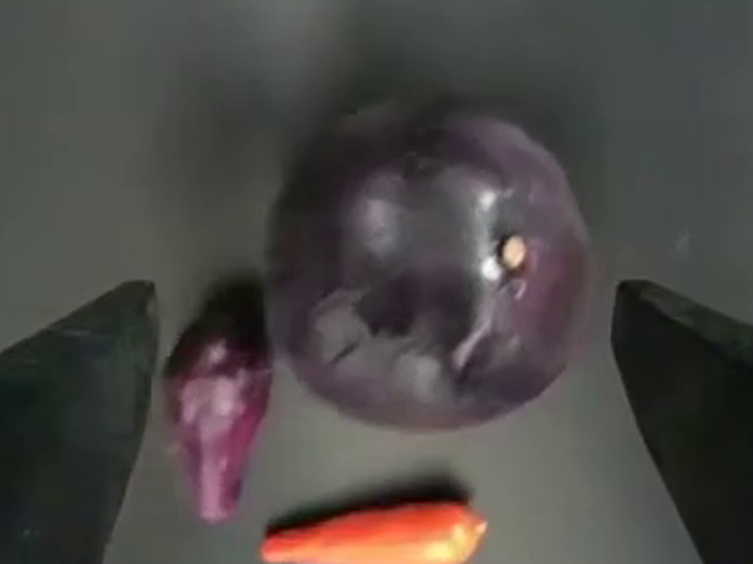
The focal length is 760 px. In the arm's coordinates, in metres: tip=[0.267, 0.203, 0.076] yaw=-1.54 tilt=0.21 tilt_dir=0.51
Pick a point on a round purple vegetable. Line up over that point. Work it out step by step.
Round purple vegetable: at (430, 264)
Spot straight below the gripper: (407, 274)
Offset right in the picture ≈ 0.004 m
Offset up in the picture ≈ 0.002 m
Picture right, in the arm's axes = (cos(yaw), sin(yaw)) = (cos(-1.54), sin(-1.54)) = (0.031, -1.000)
Picture up, in the arm's axes = (-sin(yaw), cos(yaw)) = (1.000, 0.031)
Move = offset right × picture right + offset up × picture up = 0.004 × (0.031, -1.000) + 0.002 × (1.000, 0.031) = (0.002, -0.004) m
New position = tip + move = (0.267, 0.203) + (0.002, -0.004) = (0.269, 0.199) m
Length of the move = √(0.002² + (-0.004)²) = 0.004 m
Lined up already (within 0.02 m)? 0.004 < 0.02, so yes
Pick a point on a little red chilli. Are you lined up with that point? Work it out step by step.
Little red chilli: at (376, 537)
Spot straight below the gripper: (407, 274)
Offset right in the picture ≈ -0.006 m
Offset up in the picture ≈ -0.081 m
Picture right, in the arm's axes = (cos(yaw), sin(yaw)) = (cos(-1.54), sin(-1.54)) = (0.031, -1.000)
Picture up, in the arm's axes = (-sin(yaw), cos(yaw)) = (1.000, 0.031)
Move = offset right × picture right + offset up × picture up = -0.006 × (0.031, -1.000) + (-0.081) × (1.000, 0.031) = (-0.081, 0.003) m
New position = tip + move = (0.267, 0.203) + (-0.081, 0.003) = (0.186, 0.206) m
Length of the move = √((-0.081)² + 0.003²) = 0.081 m
Lined up (within 0.02 m)? 0.081 ≥ 0.02, so no
